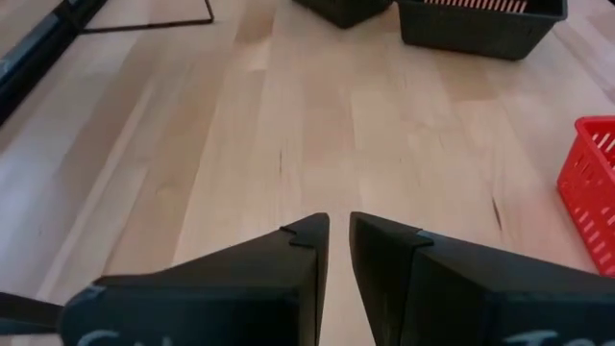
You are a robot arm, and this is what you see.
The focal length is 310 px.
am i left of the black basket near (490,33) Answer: Yep.
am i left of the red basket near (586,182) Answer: Yep.
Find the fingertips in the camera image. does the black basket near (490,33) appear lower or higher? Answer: Higher.
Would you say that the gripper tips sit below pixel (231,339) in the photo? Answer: Nope.
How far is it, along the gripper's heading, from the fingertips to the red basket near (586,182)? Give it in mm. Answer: 87
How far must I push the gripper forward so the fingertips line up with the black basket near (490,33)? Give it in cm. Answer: 24.3
